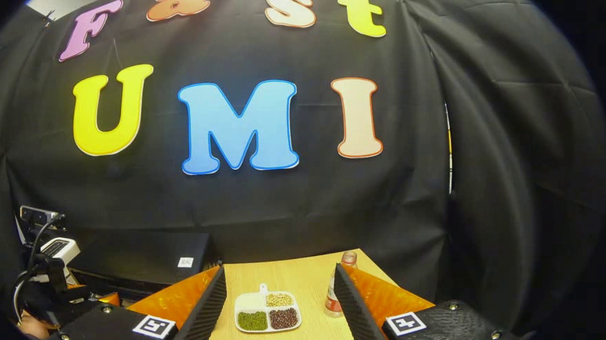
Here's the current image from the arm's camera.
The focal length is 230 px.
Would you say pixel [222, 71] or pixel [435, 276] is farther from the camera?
pixel [435, 276]

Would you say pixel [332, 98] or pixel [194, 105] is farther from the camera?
pixel [332, 98]

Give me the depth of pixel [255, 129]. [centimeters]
around 63 cm

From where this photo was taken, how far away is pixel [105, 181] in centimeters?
around 50 cm

